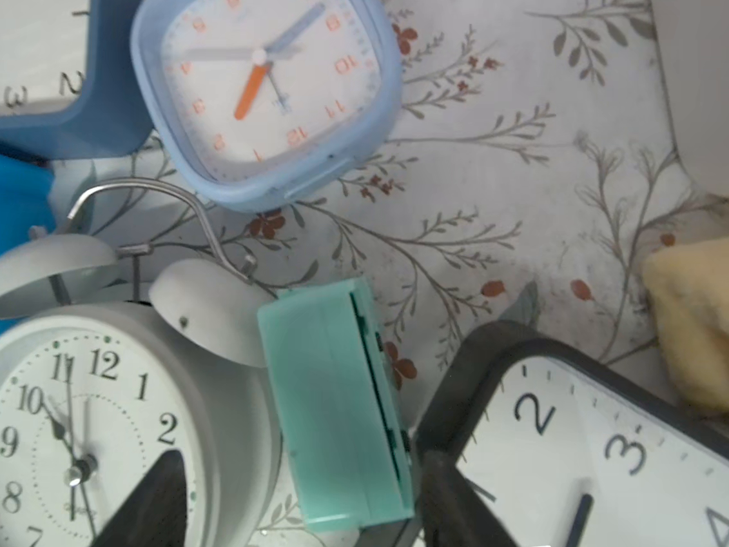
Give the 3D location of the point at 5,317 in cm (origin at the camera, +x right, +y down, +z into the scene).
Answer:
(-13.7, 1.6, 14.9)

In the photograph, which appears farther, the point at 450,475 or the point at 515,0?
the point at 515,0

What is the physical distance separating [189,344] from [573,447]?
12.2 cm

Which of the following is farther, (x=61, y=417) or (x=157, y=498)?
(x=61, y=417)

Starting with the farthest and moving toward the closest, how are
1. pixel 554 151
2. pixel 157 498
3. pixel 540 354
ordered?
1. pixel 554 151
2. pixel 540 354
3. pixel 157 498

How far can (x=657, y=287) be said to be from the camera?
16.4 cm

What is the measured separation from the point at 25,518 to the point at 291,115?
0.164 meters

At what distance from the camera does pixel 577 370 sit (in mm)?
141

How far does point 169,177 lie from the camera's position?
0.185 meters

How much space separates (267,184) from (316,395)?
2.66 inches

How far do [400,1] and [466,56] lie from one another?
36 mm

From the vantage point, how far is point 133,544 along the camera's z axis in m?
0.068

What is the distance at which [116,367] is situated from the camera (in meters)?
0.141

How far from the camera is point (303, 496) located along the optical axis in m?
0.120

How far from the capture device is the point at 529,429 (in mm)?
143

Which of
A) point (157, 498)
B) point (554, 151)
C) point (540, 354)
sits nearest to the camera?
point (157, 498)

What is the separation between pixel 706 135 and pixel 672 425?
0.290 ft

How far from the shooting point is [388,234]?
18.0 centimetres

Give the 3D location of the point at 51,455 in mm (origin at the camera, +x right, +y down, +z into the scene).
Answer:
(-110, 59, 143)

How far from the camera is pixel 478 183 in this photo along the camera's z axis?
0.179 metres

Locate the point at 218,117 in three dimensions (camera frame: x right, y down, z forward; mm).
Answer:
(-57, -57, 157)

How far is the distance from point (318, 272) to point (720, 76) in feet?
0.478
